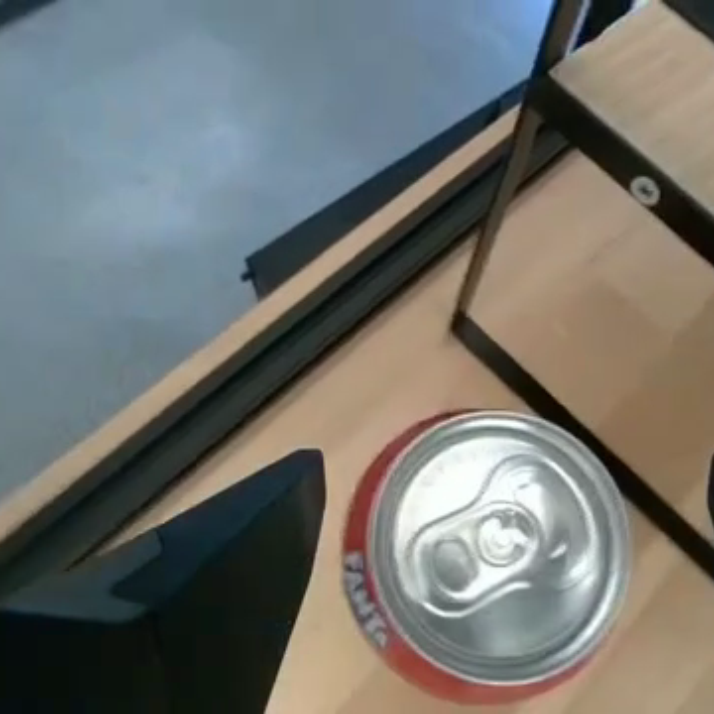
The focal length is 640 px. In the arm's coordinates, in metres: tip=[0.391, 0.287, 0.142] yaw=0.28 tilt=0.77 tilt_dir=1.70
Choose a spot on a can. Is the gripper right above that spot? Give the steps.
Can: pixel (486, 536)
Spot straight below the gripper: (490, 502)
Error right in the picture ≈ 0.000 m
Error up in the picture ≈ -0.007 m
Picture right, in the arm's axes = (cos(yaw), sin(yaw)) = (cos(0.28), sin(0.28)) = (0.961, 0.276)
Picture up, in the arm's axes = (-sin(yaw), cos(yaw)) = (-0.276, 0.961)
Move = error right * picture right + error up * picture up = 0.000 * (0.961, 0.276) + (-0.007) * (-0.276, 0.961) = (0.002, -0.007) m
Goal = tip + move = (0.391, 0.287) + (0.002, -0.007) = (0.393, 0.280) m
Length of the move = sqrt(0.002^2 + (-0.007)^2) = 0.007 m
Lined up (within 0.02 m)? 0.007 < 0.02, so yes
